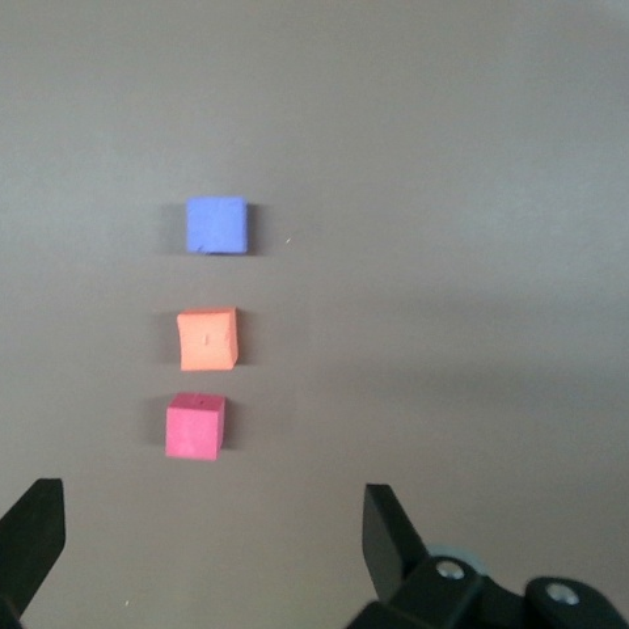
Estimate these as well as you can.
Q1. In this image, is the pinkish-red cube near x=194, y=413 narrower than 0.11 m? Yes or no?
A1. Yes.

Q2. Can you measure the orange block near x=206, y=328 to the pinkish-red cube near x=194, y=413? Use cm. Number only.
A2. 9.9

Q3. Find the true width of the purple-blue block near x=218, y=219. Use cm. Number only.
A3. 6.4

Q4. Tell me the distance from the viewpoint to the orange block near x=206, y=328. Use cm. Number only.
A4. 57.4

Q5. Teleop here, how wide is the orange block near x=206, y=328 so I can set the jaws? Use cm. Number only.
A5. 6.2

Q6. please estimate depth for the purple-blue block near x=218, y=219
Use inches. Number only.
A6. 21.6

